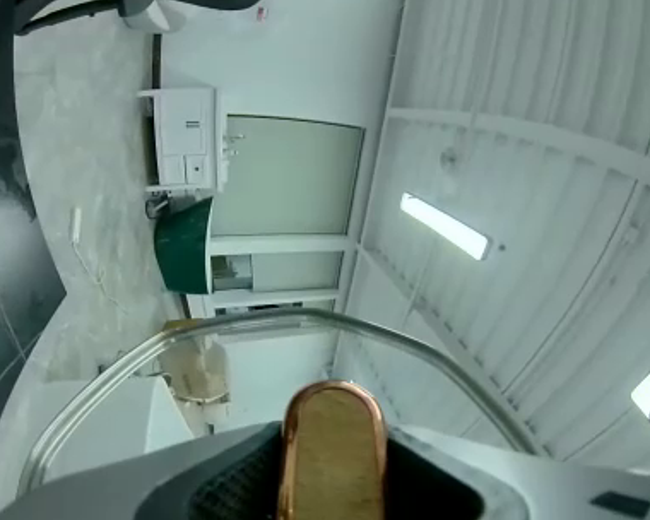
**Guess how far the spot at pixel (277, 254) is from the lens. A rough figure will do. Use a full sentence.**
The z-distance from the camera to the spot at pixel (277, 254) is 3.9 m.

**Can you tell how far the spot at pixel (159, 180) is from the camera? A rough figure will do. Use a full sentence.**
The spot at pixel (159, 180) has a depth from the camera of 2.4 m.

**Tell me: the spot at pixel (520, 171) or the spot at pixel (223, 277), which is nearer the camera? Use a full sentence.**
Comparing the spot at pixel (520, 171) with the spot at pixel (223, 277), the nearer to the camera is the spot at pixel (520, 171).

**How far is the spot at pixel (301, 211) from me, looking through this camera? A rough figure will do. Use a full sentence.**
The range from the camera to the spot at pixel (301, 211) is 3.8 m.

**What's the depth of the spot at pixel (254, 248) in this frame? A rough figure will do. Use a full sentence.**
The spot at pixel (254, 248) is at a depth of 3.7 m.

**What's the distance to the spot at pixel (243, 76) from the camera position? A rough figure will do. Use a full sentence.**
From the lens, the spot at pixel (243, 76) is about 2.6 m away.

